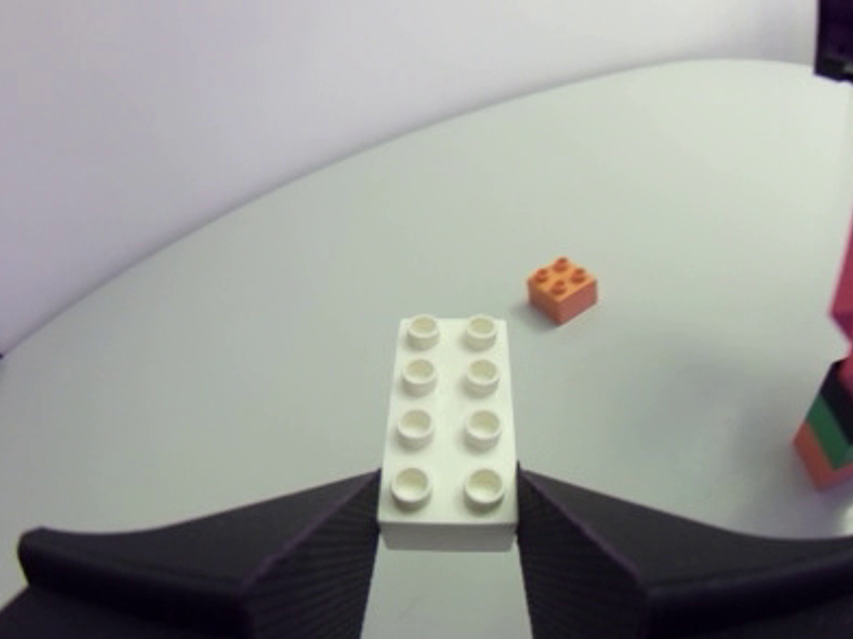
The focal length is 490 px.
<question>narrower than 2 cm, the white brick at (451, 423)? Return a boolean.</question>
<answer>false</answer>
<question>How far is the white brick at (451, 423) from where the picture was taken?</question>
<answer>11.9 cm</answer>
